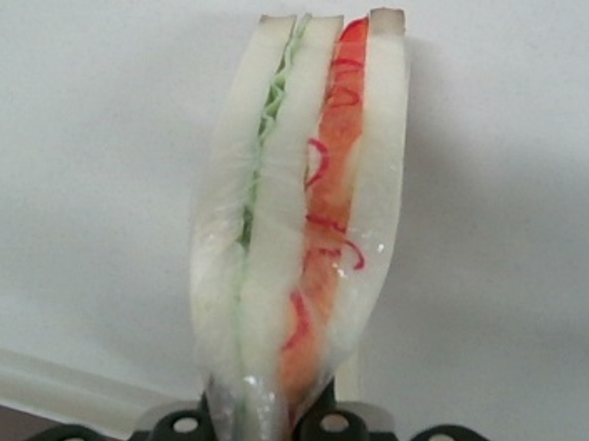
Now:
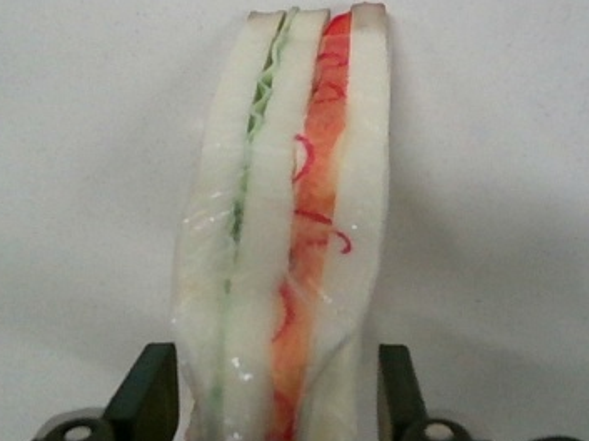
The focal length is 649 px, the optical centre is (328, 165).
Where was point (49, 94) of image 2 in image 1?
[78, 37]
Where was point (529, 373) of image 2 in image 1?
[519, 290]
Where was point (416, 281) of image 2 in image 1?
[418, 208]
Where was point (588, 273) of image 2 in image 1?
[573, 200]
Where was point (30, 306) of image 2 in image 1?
[65, 234]
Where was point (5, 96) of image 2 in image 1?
[37, 39]
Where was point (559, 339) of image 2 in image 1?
[547, 260]
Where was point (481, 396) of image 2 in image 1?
[475, 311]
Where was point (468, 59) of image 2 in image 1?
[468, 3]
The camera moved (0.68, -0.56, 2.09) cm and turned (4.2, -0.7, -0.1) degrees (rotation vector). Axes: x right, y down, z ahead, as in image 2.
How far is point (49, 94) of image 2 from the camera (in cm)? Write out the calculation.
Match in image 1: (78, 37)
Lens distortion: small
With the camera's turn undone = (78, 37) rotated by (-4.2, 0.7, 0.1) degrees = (90, 86)
Parallax in x = 90 - 49 = 41 px
Pixels from centre = 90 - 328 = -238 px
Depth = (focal length · move right - pixels from centre · move ahead) / parallax = (649 · 0.68 - (-238) · 2.09) / 41 = (441.32 - (-497.42)) / 41 = 938.74 / 41 = 22.9 cm
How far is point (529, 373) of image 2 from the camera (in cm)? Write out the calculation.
Match in image 1: (519, 290)
Lens distortion: small
With the camera's turn undone = (519, 290) rotated by (-4.2, 0.7, 0.1) degrees = (531, 341)
Parallax in y = 341 - 373 = -32 px
Pixels from centre = 341 - 165 = 176 px
Depth = (focal length · move down - pixels from centre · move ahead) / parallax = (649 · (-0.56) - 176 · 2.09) / (-32) = (-363.44 - 367.84) / (-32) = -731.28 / (-32) = 22.9 cm
